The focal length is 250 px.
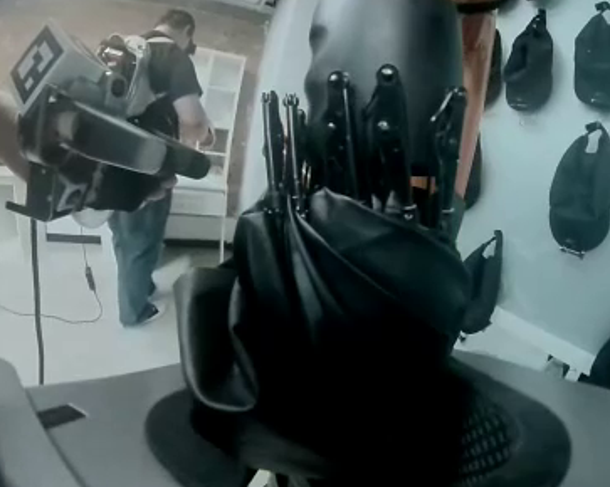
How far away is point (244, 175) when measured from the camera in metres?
2.353

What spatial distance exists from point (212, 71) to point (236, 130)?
591 millimetres

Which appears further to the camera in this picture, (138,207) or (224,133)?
(224,133)

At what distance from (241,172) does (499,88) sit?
2.331 meters

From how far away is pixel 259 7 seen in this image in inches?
77.18

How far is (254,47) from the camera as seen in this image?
85.33 inches

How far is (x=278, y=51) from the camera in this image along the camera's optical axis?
154.0cm

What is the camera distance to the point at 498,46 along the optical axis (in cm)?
46.2

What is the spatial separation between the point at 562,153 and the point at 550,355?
1.585 feet

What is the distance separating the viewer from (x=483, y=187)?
582 millimetres

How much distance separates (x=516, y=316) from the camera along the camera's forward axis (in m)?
0.490

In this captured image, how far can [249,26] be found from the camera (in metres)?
2.073

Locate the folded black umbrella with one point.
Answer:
(350, 234)

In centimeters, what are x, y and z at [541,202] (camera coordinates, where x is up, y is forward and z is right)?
(8.7, 42.9, 54.7)

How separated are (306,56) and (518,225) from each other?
64.69 inches

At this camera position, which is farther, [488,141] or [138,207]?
[488,141]

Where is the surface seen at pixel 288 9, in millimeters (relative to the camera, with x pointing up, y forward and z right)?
(1701, 1451, -203)

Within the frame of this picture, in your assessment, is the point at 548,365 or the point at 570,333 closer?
the point at 570,333
